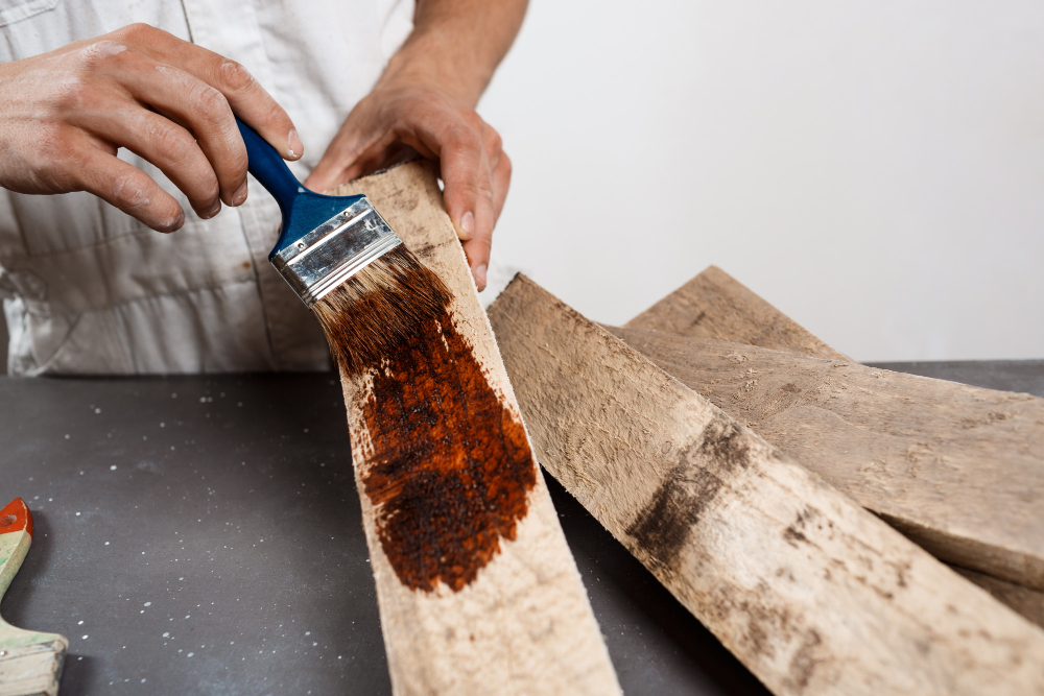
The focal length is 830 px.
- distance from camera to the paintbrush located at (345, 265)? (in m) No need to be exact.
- I'd estimate 0.43m.
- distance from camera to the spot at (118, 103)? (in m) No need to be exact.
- I'd estimate 0.42m.
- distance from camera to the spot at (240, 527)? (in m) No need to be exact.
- I'd estimate 0.46m.
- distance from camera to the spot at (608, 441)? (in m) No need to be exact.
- I'd estimate 0.40m.
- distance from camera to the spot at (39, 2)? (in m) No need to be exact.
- I'd estimate 0.56m.
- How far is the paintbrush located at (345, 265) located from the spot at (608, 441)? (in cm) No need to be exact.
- Around 16cm, point to point.
